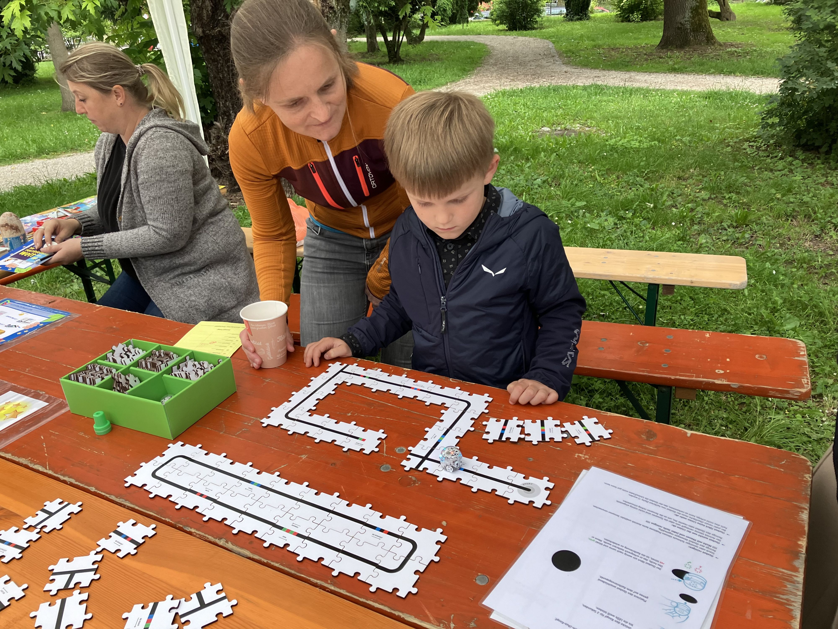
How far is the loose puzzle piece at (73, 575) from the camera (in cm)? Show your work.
Opposite edges: (43, 589), (99, 574)
Actual size ≈ 11.6 cm
Apparent size = √((99 − 43)² + (589 − 574)²) = 58 px
Focal length ≈ 600 px
Distance = focal length × actual size ÷ apparent size = 600 × 11.6 ÷ 58 = 120.0 cm
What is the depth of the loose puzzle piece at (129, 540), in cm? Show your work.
Opposite edges: (96, 551), (155, 524)
Actual size ≈ 13.9 cm
Apparent size = √((155 − 96)² + (551 − 524)²) = 65 px
Distance = focal length × actual size ÷ apparent size = 600 × 13.9 ÷ 65 = 128.3 cm
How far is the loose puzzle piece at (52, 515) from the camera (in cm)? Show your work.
Opposite edges: (23, 527), (81, 502)
Actual size ≈ 14.4 cm
Apparent size = √((81 − 23)² + (527 − 502)²) = 63 px
Distance = focal length × actual size ÷ apparent size = 600 × 14.4 ÷ 63 = 137.1 cm
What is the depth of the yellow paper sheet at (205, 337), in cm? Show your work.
Opposite edges: (184, 334), (240, 346)
Actual size ≈ 20.8 cm
Apparent size = √((240 − 184)² + (346 − 334)²) = 57 px
Distance = focal length × actual size ÷ apparent size = 600 × 20.8 ÷ 57 = 218.9 cm
